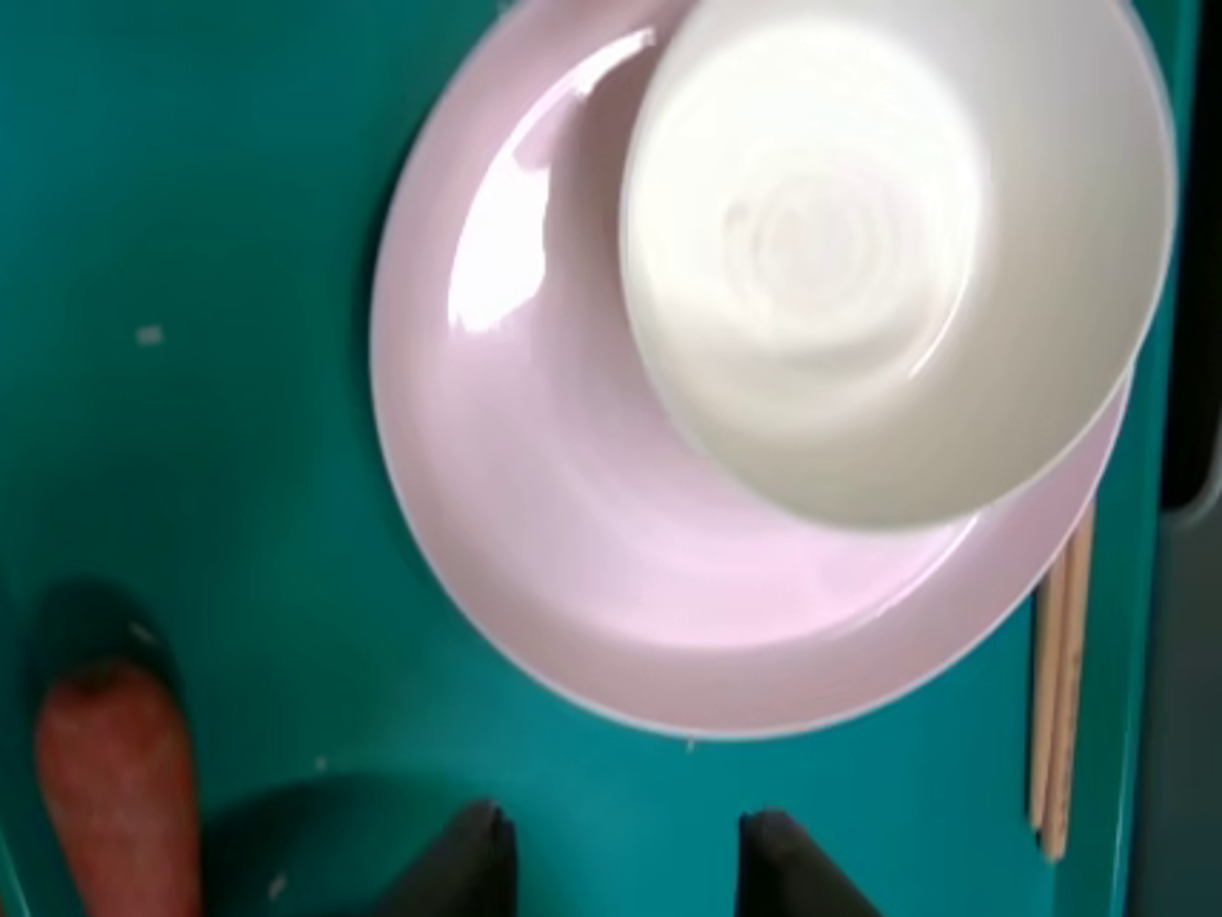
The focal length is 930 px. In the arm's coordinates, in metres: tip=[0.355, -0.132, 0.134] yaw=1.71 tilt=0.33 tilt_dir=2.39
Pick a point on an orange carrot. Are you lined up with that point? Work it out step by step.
Orange carrot: pixel (115, 755)
Spot straight below the gripper: (481, 523)
Error right in the image ≈ -0.078 m
Error up in the image ≈ -0.040 m
Image right, in the arm's axes = (cos(yaw), sin(yaw)) = (cos(1.71), sin(1.71)) = (-0.139, 0.990)
Image up, in the arm's axes = (-sin(yaw), cos(yaw)) = (-0.990, -0.139)
Move = error right × image right + error up × image up = -0.078 × (-0.139, 0.990) + (-0.040) × (-0.990, -0.139) = (0.050, -0.072) m
Target = tip + move = (0.355, -0.132) + (0.050, -0.072) = (0.405, -0.204) m
Distance to move = √(0.050² + (-0.072)²) = 0.088 m
Lined up (within 0.02 m)? 0.088 ≥ 0.02, so no
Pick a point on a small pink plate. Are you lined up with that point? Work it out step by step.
Small pink plate: pixel (718, 618)
Spot straight below the gripper: (481, 523)
Error right in the image ≈ 0.060 m
Error up in the image ≈ -0.030 m
Image right, in the arm's axes = (cos(yaw), sin(yaw)) = (cos(1.71), sin(1.71)) = (-0.139, 0.990)
Image up, in the arm's axes = (-sin(yaw), cos(yaw)) = (-0.990, -0.139)
Move = error right × image right + error up × image up = 0.060 × (-0.139, 0.990) + (-0.030) × (-0.990, -0.139) = (0.021, 0.064) m
Target = tip + move = (0.355, -0.132) + (0.021, 0.064) = (0.376, -0.068) m
Distance to move = √(0.021² + 0.064²) = 0.067 m
Lined up (within 0.02 m)? 0.067 ≥ 0.02, so no
